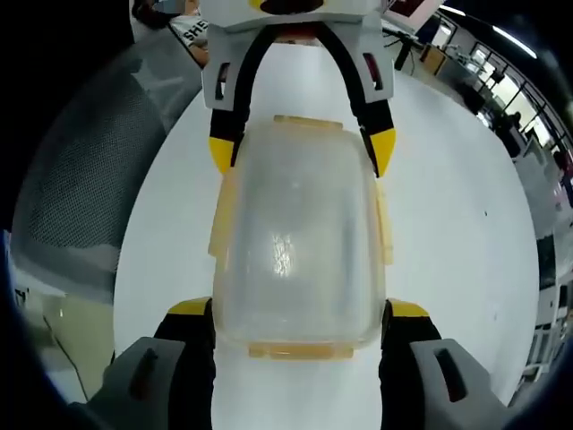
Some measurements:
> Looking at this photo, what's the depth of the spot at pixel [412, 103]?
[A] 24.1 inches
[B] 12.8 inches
B
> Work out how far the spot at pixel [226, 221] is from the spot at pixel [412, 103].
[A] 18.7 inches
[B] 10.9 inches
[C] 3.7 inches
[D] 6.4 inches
A
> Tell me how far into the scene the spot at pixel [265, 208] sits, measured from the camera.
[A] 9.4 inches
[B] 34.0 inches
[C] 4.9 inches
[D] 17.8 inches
C
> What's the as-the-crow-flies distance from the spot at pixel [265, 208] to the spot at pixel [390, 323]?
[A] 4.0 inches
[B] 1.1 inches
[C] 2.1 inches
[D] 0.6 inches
A
